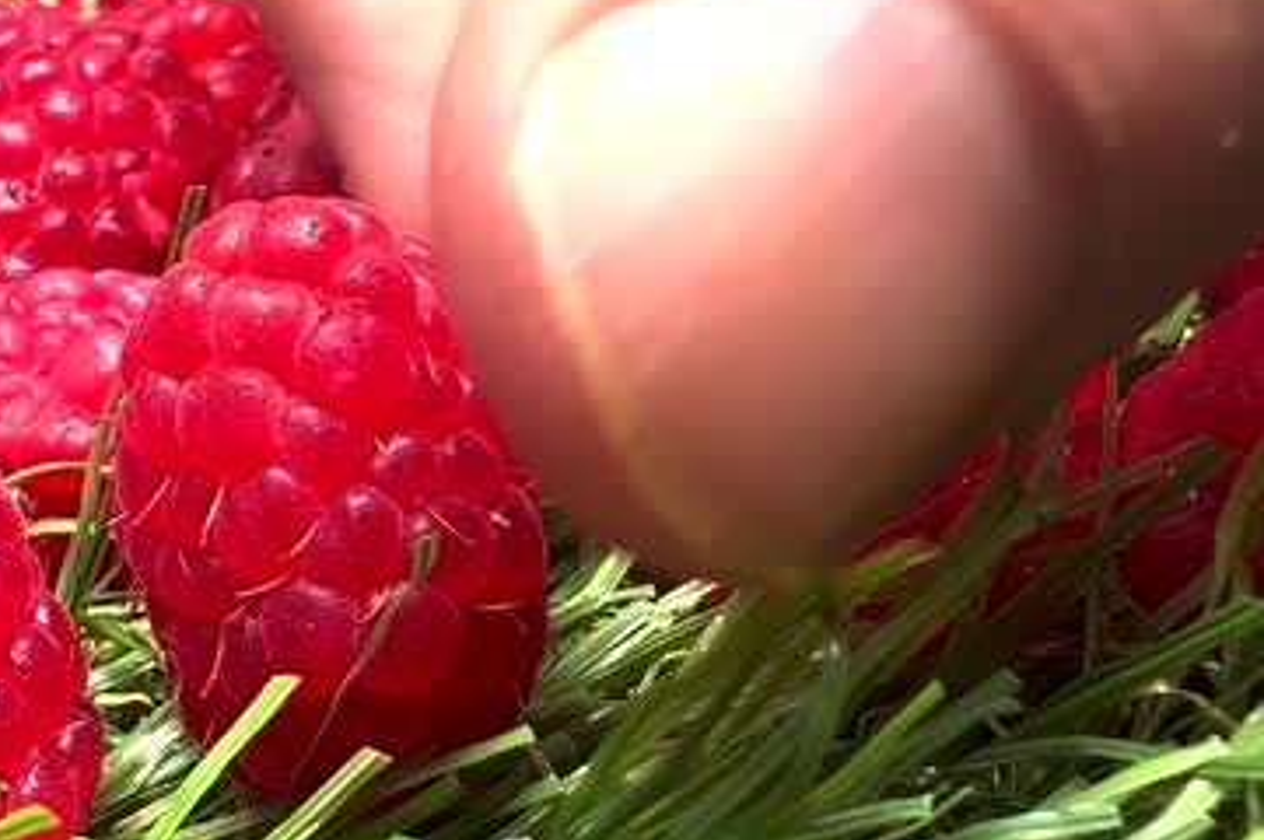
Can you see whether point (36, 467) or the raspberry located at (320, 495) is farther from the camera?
point (36, 467)
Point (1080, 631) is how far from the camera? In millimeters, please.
160
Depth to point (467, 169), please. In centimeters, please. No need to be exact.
12
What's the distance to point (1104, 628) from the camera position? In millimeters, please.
158
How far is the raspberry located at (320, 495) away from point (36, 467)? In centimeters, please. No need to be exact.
3
